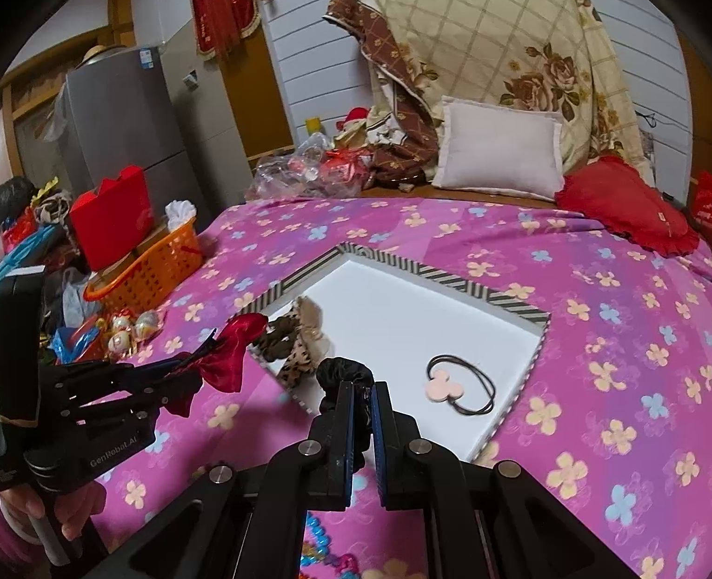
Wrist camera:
Q: dist point (x=216, y=253) to point (x=209, y=120)?
a) 125.1 centimetres b) 64.8 centimetres
A: a
Q: Depth-wise, how much farther is point (x=196, y=443) than point (x=168, y=384)?
a) 9.2 centimetres b) 4.8 centimetres c) 2.5 centimetres d) 17.6 centimetres
A: a
Q: Is it point (x=464, y=151) or point (x=299, y=301) that's farther from the camera?
a) point (x=464, y=151) b) point (x=299, y=301)
A: a
Q: Need depth of point (x=216, y=253) from the camera.
a) 129.0 centimetres b) 65.7 centimetres c) 253.5 centimetres d) 33.4 centimetres
A: b
Q: Point (x=585, y=286) is less than 50 centimetres from camera, true?
a) Yes b) No
A: a
Q: What's the distance to point (x=209, y=120) from the camera position?
a) 132.3 centimetres b) 66.6 centimetres c) 262.9 centimetres d) 522.5 centimetres
A: a
